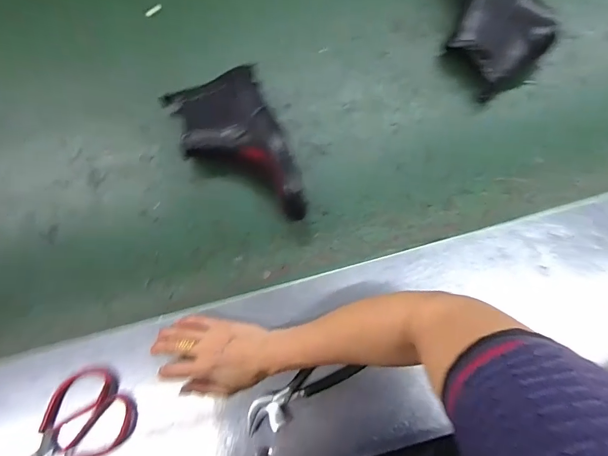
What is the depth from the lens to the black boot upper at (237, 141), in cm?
56.2
